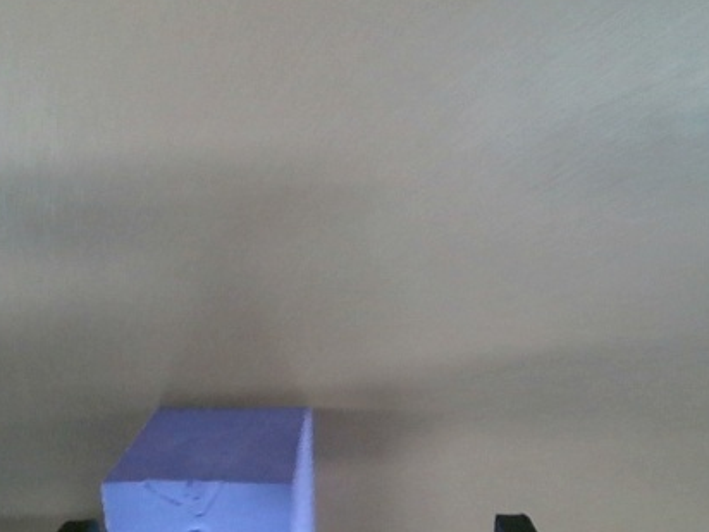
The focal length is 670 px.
Operator: What's the along-axis gap between the gripper tips and the purple block located at column 207, row 498?
A: 3.7 cm
B: 6.2 cm
Robot: A: 3.7 cm
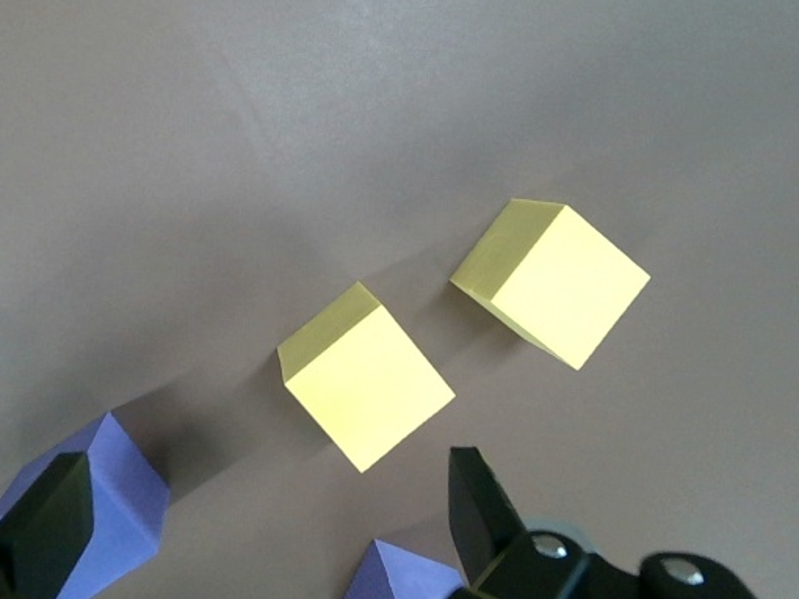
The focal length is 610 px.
Operator: What's the along-axis gap between the gripper tips and the purple block located at column 127, row 488?
A: 23.3 cm
B: 7.6 cm
C: 40.6 cm
D: 13.3 cm
Robot: D: 13.3 cm
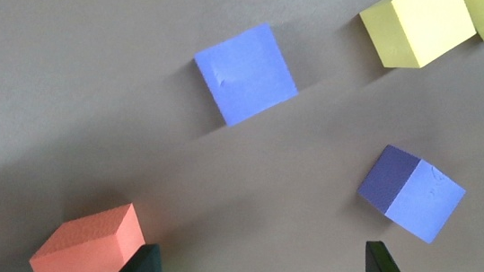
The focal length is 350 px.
Operator: What's the along-axis gap between the gripper tips and the purple block located at column 403, row 186?
A: 28.4 cm
B: 14.2 cm
C: 56.9 cm
D: 7.1 cm
Robot: B: 14.2 cm
